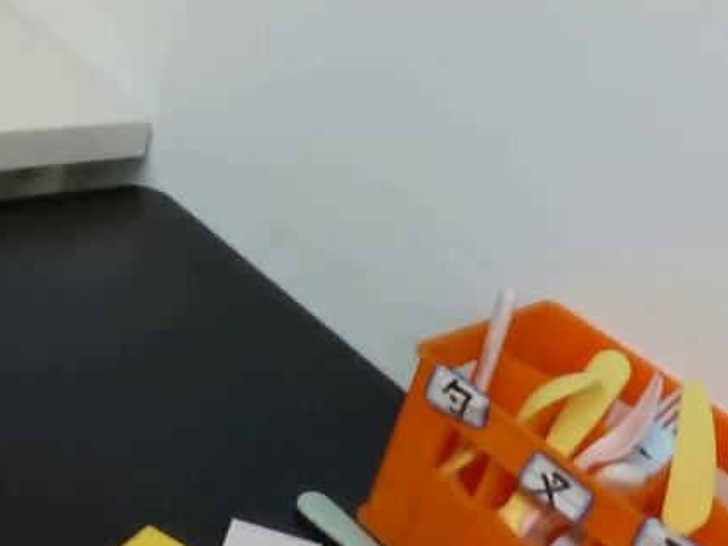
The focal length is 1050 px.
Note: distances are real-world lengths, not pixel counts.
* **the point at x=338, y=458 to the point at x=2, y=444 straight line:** 8 inches
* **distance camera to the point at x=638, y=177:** 23 inches
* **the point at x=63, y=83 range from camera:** 36 inches
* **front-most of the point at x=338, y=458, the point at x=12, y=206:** The point at x=338, y=458
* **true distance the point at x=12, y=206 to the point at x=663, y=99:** 18 inches
